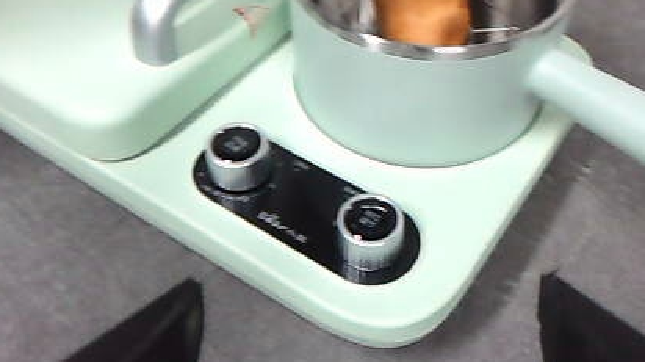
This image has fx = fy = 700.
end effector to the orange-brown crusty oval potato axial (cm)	25.9
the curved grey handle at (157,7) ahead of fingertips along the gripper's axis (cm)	27.2
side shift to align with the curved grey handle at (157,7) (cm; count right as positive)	-11.4
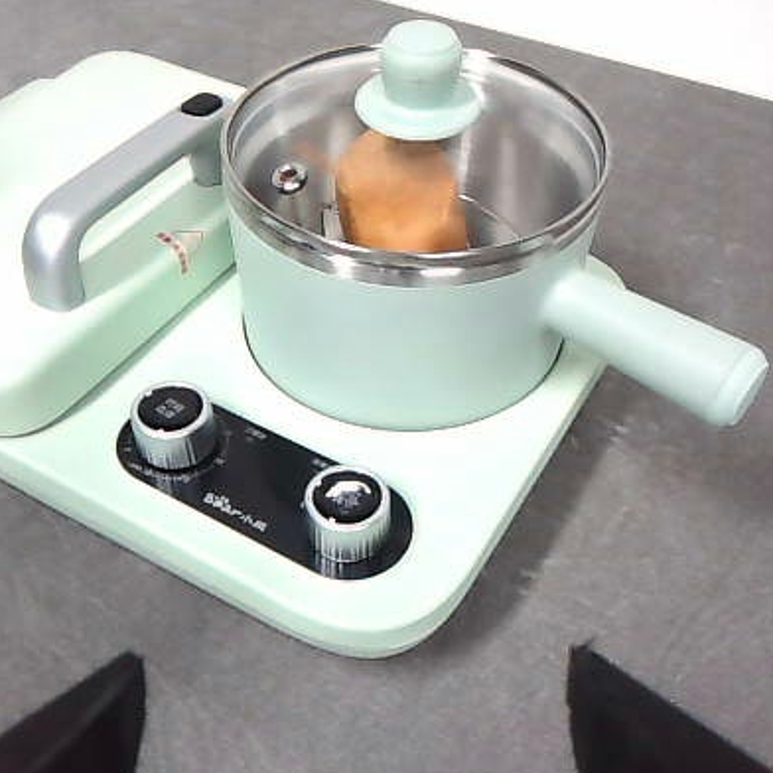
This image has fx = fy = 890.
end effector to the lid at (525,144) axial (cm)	30.3
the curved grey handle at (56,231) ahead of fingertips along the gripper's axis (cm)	26.9
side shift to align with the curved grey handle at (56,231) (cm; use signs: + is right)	-12.2
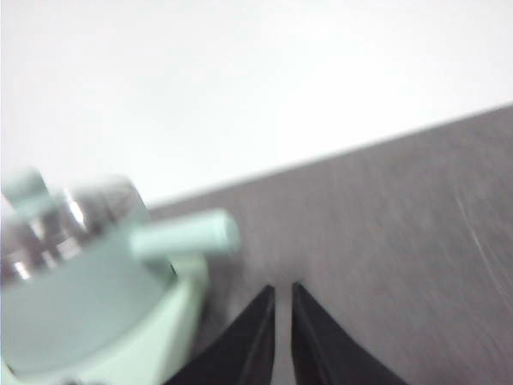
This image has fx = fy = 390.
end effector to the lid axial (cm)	18.4
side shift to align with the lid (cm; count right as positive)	-18.8
